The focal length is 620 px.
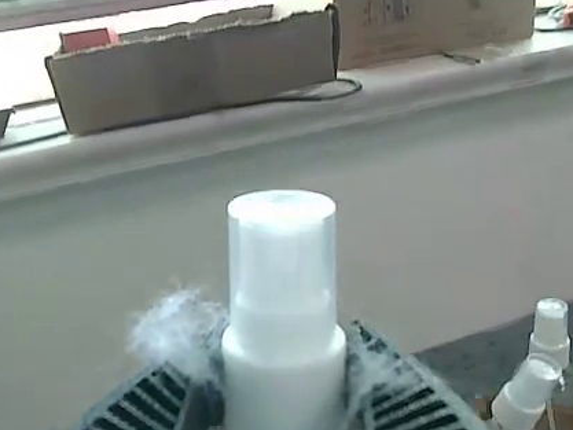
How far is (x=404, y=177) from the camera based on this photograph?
50.0cm

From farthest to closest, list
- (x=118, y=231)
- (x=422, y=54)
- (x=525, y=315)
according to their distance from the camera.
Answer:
(x=525, y=315)
(x=422, y=54)
(x=118, y=231)

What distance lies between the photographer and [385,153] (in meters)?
0.485

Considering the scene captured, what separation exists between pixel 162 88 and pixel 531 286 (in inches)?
15.35

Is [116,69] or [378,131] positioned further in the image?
[378,131]

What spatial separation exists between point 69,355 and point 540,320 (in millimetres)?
327

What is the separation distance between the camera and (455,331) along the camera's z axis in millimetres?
578

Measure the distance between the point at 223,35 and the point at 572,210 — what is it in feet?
1.191

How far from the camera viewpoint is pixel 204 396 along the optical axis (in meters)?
0.117

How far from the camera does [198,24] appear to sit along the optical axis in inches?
19.69

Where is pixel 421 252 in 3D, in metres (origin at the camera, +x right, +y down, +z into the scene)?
(0.114, 0.032, 0.532)

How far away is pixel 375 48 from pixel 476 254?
0.655ft

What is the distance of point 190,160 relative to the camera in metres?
0.429

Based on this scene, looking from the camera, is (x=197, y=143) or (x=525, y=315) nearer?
(x=197, y=143)

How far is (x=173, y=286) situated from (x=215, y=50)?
0.182 meters

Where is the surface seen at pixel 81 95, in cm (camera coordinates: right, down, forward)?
(-12.4, -7.2, 37.4)

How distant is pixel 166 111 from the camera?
39.3 centimetres

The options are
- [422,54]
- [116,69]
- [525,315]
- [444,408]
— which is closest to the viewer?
[444,408]

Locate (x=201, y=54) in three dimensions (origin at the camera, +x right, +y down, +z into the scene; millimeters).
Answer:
(-52, -97, 379)

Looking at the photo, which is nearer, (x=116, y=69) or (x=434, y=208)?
(x=116, y=69)

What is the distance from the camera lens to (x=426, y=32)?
1.628 ft

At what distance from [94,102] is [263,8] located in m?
0.185

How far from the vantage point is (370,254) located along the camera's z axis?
1.698 ft
